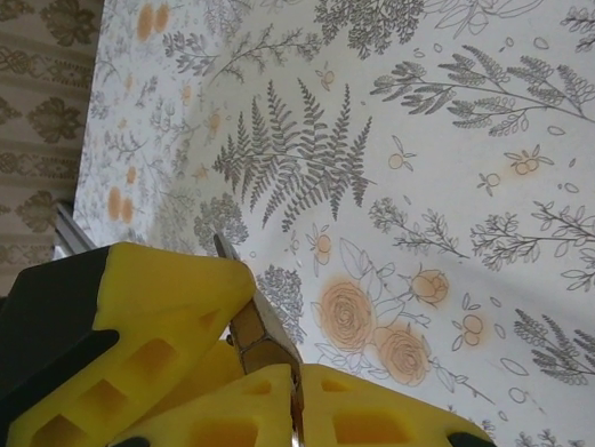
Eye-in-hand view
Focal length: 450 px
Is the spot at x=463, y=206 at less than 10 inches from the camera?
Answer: yes
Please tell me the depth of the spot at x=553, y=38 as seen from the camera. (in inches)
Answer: roughly 7.0 inches
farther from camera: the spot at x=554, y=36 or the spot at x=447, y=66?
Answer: the spot at x=447, y=66
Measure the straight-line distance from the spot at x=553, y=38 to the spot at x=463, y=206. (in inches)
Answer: roughly 3.0 inches
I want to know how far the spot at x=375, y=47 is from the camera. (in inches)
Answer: roughly 9.5 inches
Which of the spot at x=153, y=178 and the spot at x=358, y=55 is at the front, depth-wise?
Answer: the spot at x=358, y=55
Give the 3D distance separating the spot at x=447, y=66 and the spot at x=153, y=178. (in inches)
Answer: roughly 12.4 inches
